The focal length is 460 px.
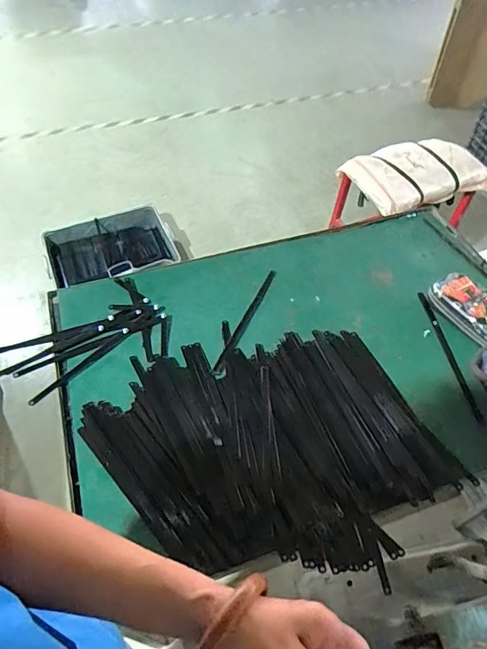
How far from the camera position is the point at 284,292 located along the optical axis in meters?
1.017

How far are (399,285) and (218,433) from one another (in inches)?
21.73

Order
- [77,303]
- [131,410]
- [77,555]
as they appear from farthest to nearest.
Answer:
[77,303] > [131,410] > [77,555]

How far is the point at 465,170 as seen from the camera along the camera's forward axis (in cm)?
158.8

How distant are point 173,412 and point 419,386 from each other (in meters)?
0.473

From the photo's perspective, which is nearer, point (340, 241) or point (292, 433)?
point (292, 433)

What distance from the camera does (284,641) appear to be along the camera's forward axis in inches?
12.83

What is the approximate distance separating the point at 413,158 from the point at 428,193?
17.7 centimetres

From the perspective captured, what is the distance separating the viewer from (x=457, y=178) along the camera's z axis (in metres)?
1.574

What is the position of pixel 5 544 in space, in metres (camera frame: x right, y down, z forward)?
(-0.198, 0.183, 0.380)

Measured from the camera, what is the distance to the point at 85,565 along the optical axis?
1.257ft

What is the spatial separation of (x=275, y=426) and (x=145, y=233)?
1851mm

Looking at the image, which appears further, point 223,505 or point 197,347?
point 197,347

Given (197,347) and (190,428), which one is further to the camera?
(197,347)

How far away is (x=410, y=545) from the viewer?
1.457 meters

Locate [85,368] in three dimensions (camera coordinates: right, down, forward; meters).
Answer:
(-0.306, 0.086, 0.883)

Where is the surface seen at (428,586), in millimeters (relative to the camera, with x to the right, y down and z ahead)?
(511, 723, 1259)

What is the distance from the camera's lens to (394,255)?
3.642ft

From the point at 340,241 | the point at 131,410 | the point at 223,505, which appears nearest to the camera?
the point at 223,505

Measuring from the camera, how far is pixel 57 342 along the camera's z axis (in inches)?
36.45

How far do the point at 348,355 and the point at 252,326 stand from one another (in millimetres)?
208

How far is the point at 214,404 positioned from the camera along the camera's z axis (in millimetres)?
833

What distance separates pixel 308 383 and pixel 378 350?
177mm
